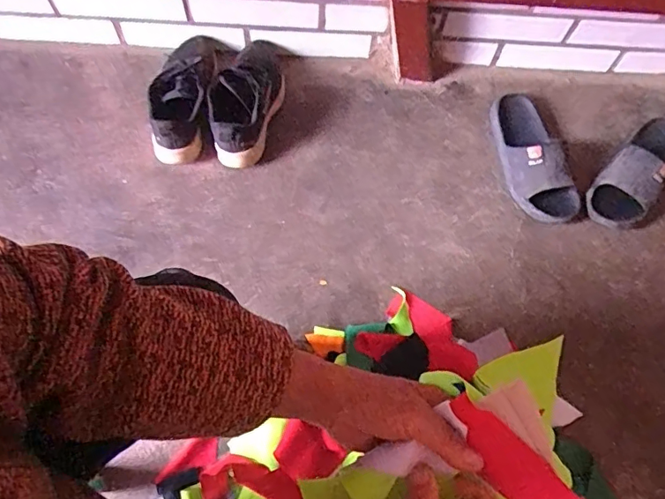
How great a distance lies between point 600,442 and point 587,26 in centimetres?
73.7

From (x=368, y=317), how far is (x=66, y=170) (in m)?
0.593

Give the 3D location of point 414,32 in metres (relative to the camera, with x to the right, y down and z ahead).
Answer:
(0.152, -0.406, 0.976)

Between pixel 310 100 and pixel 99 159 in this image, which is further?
pixel 310 100

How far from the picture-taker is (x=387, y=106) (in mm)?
1046

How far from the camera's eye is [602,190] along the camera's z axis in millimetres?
947

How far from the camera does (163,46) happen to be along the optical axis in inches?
40.71

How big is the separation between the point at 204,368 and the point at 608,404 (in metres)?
0.756

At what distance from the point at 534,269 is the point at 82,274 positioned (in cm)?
77.2

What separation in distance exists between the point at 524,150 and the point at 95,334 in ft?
2.709

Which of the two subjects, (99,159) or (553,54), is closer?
(99,159)

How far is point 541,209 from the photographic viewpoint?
0.943 meters

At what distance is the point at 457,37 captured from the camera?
1.004 meters

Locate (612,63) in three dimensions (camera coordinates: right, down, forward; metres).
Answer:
(0.561, -0.372, 1.045)

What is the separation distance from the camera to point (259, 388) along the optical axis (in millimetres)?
363

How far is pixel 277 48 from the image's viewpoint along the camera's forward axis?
1031 mm

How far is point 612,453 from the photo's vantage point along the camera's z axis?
2.714ft

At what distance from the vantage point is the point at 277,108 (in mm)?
1033

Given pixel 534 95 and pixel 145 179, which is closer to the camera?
pixel 145 179

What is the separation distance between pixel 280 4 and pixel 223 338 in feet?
2.388

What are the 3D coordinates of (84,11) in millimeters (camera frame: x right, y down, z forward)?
(-465, -445, 979)
